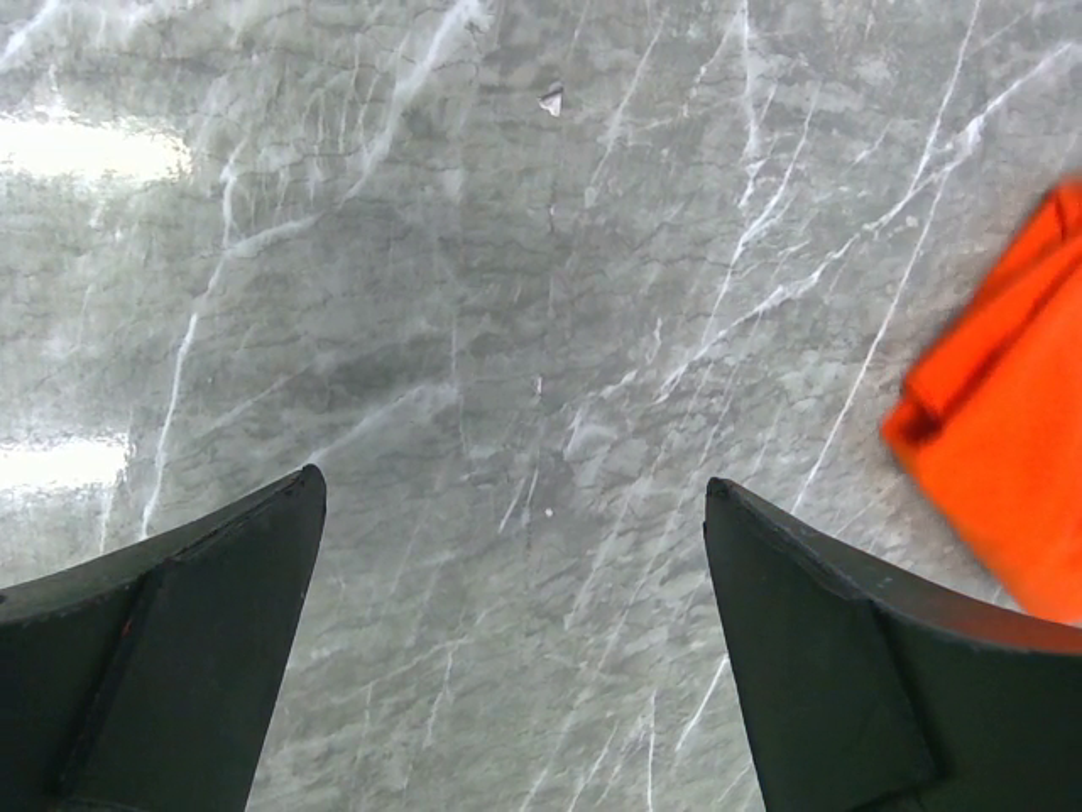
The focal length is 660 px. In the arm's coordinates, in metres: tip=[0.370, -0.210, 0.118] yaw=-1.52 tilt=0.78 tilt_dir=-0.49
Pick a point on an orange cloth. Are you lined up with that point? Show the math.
Orange cloth: at (986, 422)
Going straight down, the gripper lands at: (395, 398)
Gap right in the picture ≈ 0.314 m
Gap up in the picture ≈ -0.036 m
Picture right, in the arm's axes = (cos(yaw), sin(yaw)) = (cos(-1.52), sin(-1.52)) = (0.051, -0.999)
Picture up, in the arm's axes = (-sin(yaw), cos(yaw)) = (0.999, 0.051)
Move = gap right · picture right + gap up · picture up = 0.314 · (0.051, -0.999) + (-0.036) · (0.999, 0.051) = (-0.020, -0.316) m
New position = tip + move = (0.370, -0.210) + (-0.020, -0.316) = (0.350, -0.526) m
Distance to move = √((-0.020)² + (-0.316)²) = 0.317 m
Lined up (within 0.02 m)? 0.317 ≥ 0.02, so no
